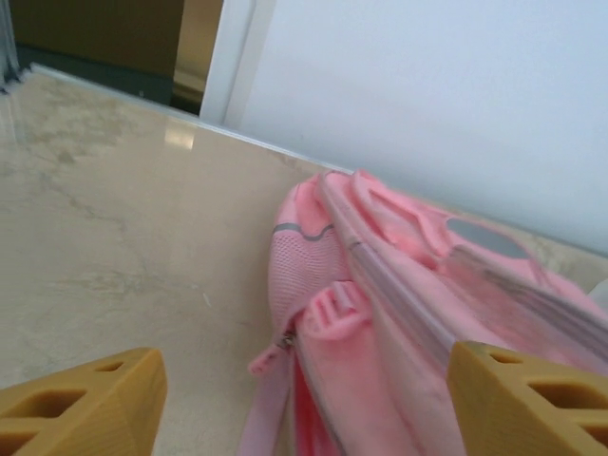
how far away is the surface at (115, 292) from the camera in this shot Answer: 298 millimeters
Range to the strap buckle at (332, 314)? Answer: 252 millimeters
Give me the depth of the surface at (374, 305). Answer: 247 millimeters
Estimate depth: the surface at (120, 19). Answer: 1653 millimeters
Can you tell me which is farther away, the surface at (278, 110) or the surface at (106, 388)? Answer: The surface at (278, 110)
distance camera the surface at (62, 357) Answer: 253 millimeters
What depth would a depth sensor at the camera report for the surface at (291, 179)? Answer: 484 millimeters
